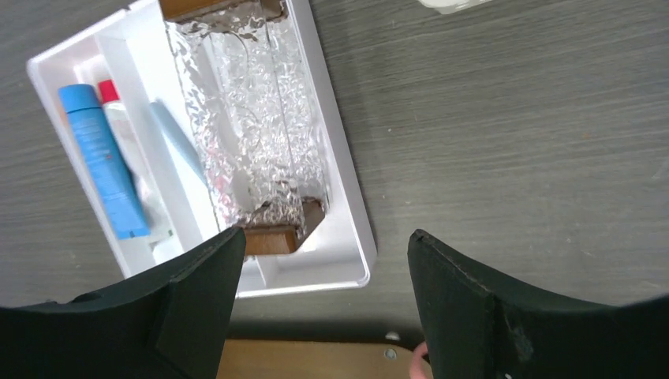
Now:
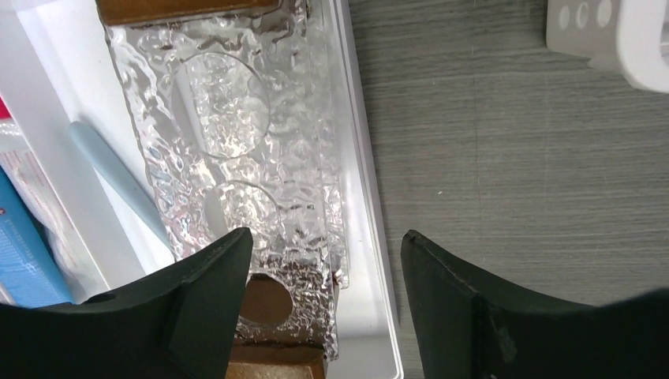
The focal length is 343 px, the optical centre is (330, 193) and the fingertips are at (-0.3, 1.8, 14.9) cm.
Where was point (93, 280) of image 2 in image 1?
[159, 212]
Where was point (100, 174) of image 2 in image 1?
[165, 134]
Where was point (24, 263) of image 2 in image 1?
[119, 192]
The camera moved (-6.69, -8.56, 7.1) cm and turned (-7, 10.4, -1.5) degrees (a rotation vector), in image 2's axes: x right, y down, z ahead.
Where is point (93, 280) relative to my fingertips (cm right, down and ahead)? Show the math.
Match in image 1: (159, 212)
Lens distortion: small
Without the rotation = (159, 212) rotated by (7, -10.4, 1.5) degrees = (72, 164)
Shift in y = 164 - 280 = -116 px
Pixels from centre = 164 - 193 = -29 px
Depth = (focal length · move down - pixels from centre · move ahead) / shift = (343 · (-8.56) - (-29) · 7.1) / (-116) = (-2936.08 - (-205.9)) / (-116) = -2730.18 / (-116) = 23.5 cm
Right of the camera ≈ -16.5 cm
Down from the camera ≈ 6.0 cm
Offset = (right, down, depth) - fingertips = (-16.5, 6.0, 23.5) - (-0.3, 1.8, 14.9) = (-16.2, 4.2, 8.6) cm
Would the fingertips close on that exact spot? no
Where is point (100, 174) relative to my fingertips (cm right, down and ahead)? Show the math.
Match in image 1: (165, 134)
Lens distortion: small
Without the rotation = (165, 134) rotated by (7, -10.4, 1.5) degrees = (75, 74)
Shift in y = 74 - 174 = -100 px
Pixels from centre = 74 - 193 = -119 px
Depth = (focal length · move down - pixels from centre · move ahead) / shift = (343 · (-8.56) - (-119) · 7.1) / (-100) = (-2936.08 - (-844.9)) / (-100) = -2091.18 / (-100) = 20.9 cm
Right of the camera ≈ -14.2 cm
Down from the camera ≈ -1.2 cm
Offset = (right, down, depth) - fingertips = (-14.2, -1.2, 20.9) - (-0.3, 1.8, 14.9) = (-13.9, -3.0, 6.0) cm
Would the fingertips close on that exact spot? no
